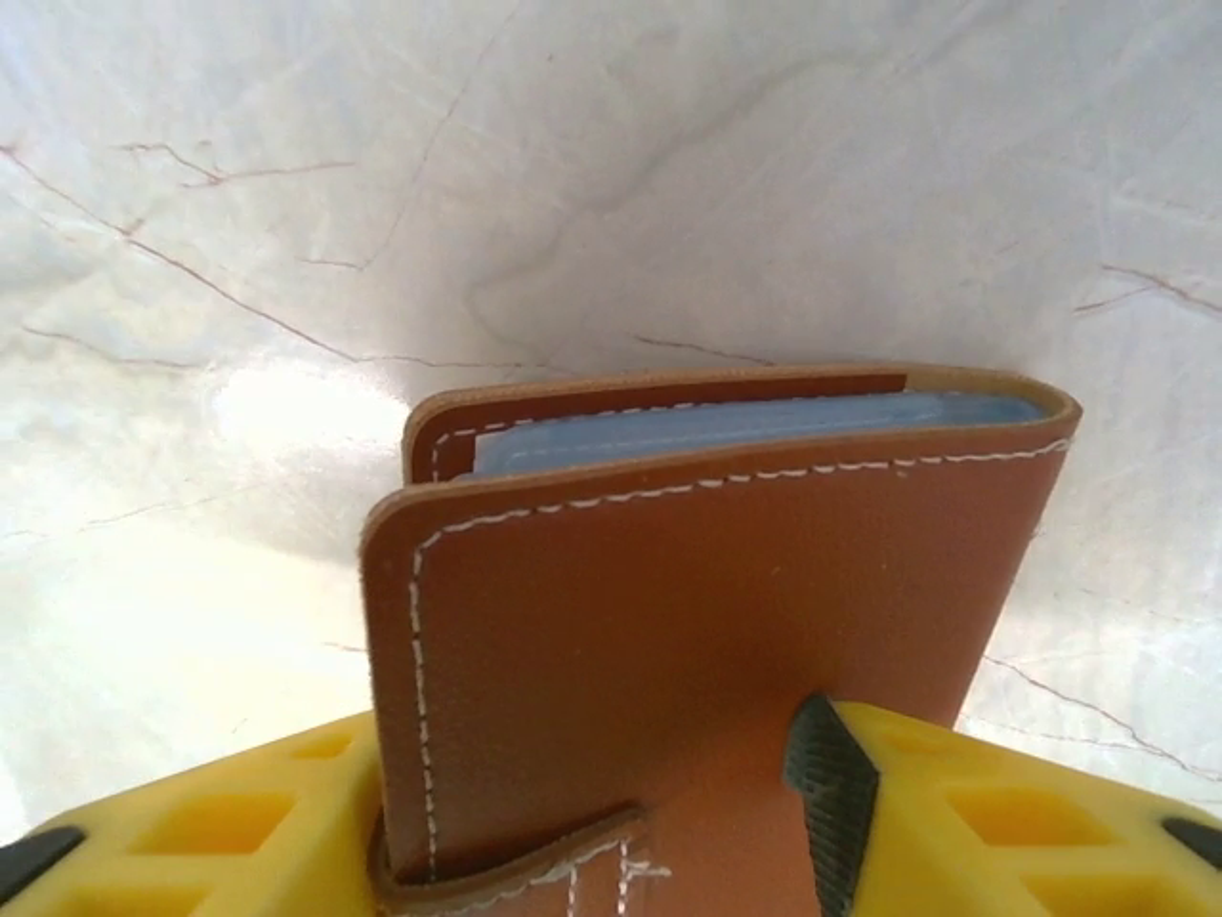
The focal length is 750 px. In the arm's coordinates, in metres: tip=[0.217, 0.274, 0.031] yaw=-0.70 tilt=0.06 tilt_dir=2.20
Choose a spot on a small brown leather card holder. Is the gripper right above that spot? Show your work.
Small brown leather card holder: pixel (707, 612)
Spot straight below the gripper: (614, 744)
Offset right in the picture ≈ 0.009 m
Offset up in the picture ≈ 0.026 m
Picture right, in the arm's axes = (cos(yaw), sin(yaw)) = (cos(-0.70), sin(-0.70)) = (0.765, -0.644)
Picture up, in the arm's axes = (-sin(yaw), cos(yaw)) = (0.644, 0.765)
Move = offset right × picture right + offset up × picture up = 0.009 × (0.765, -0.644) + 0.026 × (0.644, 0.765) = (0.024, 0.014) m
Goal = tip + move = (0.217, 0.274) + (0.024, 0.014) = (0.241, 0.288) m
Length of the move = √(0.024² + 0.014²) = 0.028 m
Lined up (within 0.02 m)? 0.028 ≥ 0.02, so no
